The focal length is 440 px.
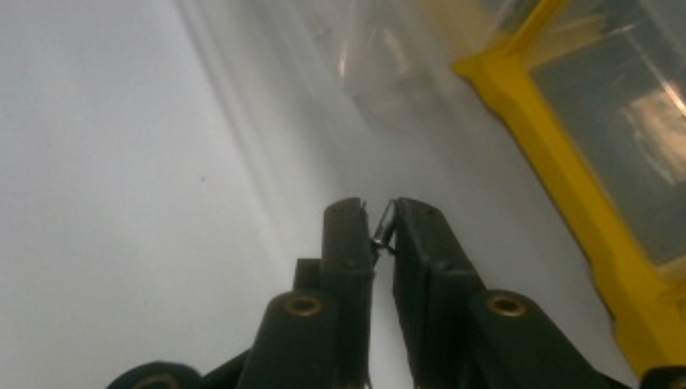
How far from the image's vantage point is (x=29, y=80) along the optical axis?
19.2 centimetres

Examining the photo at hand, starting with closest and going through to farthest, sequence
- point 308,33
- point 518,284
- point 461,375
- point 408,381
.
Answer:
point 461,375, point 408,381, point 518,284, point 308,33

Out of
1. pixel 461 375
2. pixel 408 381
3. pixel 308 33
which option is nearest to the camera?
pixel 461 375

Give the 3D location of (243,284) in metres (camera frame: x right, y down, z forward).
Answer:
(-0.040, 0.036, 0.174)

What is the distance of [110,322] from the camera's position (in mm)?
162

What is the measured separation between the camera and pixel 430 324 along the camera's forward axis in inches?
3.09

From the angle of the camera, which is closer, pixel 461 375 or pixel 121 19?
pixel 461 375

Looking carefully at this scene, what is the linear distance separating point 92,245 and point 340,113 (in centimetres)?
11.9

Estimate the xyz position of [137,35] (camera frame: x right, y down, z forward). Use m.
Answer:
(-0.097, -0.075, 0.207)

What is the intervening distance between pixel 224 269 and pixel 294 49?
110 mm

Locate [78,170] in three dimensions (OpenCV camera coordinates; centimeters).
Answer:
(-11.0, -1.0, 18.0)

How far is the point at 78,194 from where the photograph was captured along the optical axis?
0.177m

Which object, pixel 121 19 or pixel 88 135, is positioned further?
pixel 121 19

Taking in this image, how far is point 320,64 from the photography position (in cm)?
21.4

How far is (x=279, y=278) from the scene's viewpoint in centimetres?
17.7

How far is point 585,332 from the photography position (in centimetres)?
18.8

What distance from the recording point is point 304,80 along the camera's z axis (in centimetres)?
21.0

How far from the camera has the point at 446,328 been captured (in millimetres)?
78

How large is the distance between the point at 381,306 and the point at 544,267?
7.6 centimetres

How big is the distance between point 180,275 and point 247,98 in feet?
0.276

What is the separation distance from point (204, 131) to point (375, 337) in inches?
4.49

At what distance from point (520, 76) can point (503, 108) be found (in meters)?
0.015

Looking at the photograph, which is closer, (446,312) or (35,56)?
(446,312)
